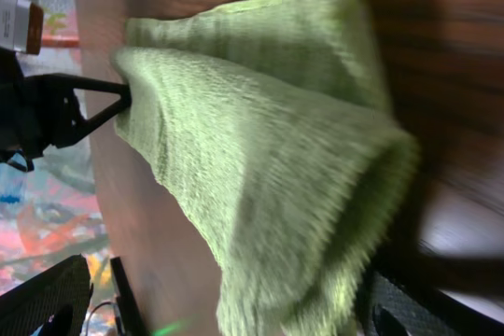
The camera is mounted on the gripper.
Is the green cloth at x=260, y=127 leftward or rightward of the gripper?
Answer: Pretty sure it's right.
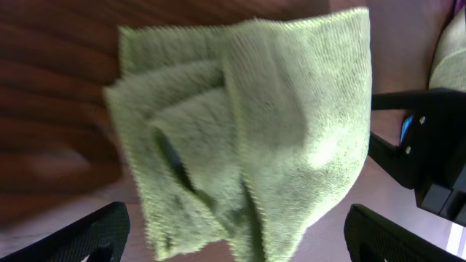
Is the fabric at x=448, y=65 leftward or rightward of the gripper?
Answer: Pretty sure it's right.
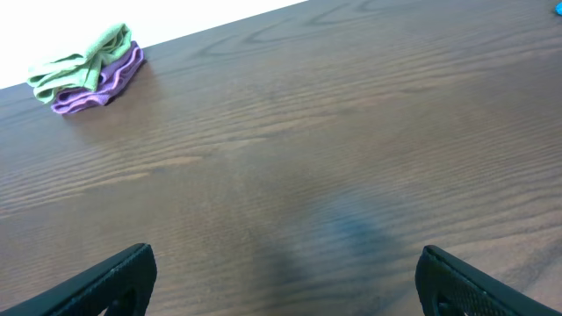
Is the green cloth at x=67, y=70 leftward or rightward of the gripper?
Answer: Pretty sure it's left.
